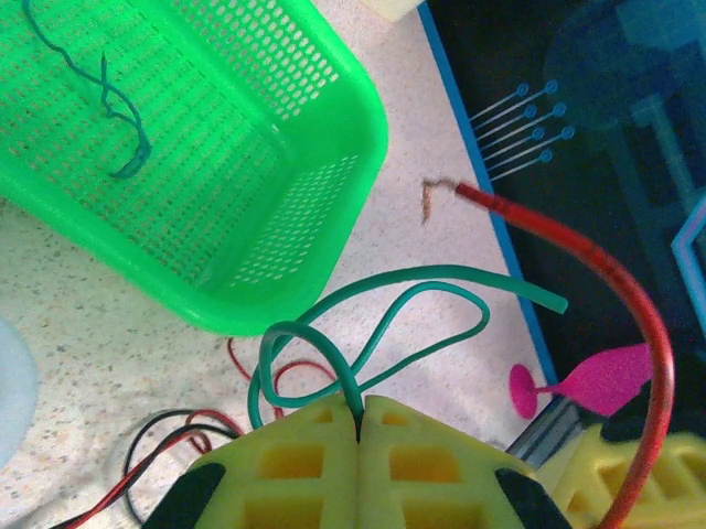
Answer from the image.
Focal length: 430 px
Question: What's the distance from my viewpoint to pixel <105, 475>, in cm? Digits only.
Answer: 24.7

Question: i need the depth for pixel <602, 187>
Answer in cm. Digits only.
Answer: 60.8

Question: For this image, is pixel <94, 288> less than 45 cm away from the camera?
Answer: yep

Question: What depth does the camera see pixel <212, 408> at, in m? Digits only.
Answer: 0.300

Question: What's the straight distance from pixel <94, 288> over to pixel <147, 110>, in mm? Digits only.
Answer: 142

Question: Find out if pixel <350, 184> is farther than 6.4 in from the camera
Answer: yep

